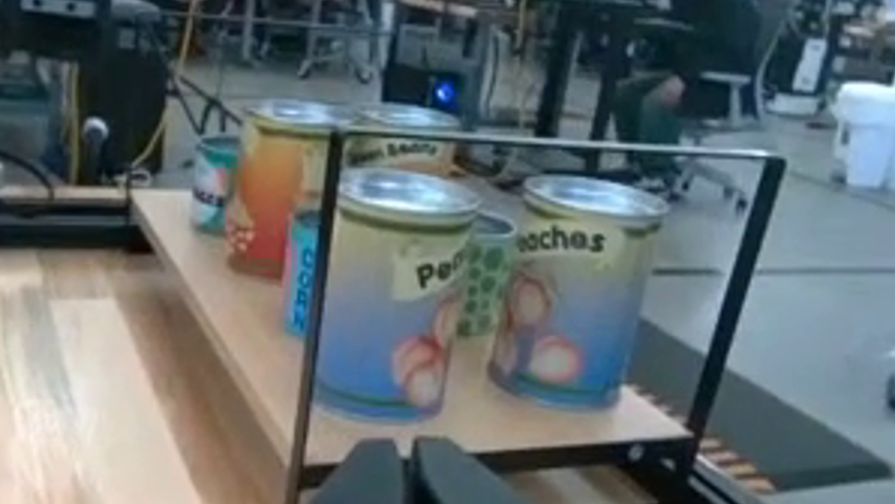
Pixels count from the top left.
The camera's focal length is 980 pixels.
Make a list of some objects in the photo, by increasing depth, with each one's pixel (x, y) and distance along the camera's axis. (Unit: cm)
- small teal can: [400, 238], 40.7 cm
- small teal can: [572, 313], 46.3 cm
- green patterned can: [494, 238], 48.4 cm
- small teal can: [298, 286], 51.4 cm
- orange can: [283, 145], 56.1 cm
- small teal can: [217, 154], 66.0 cm

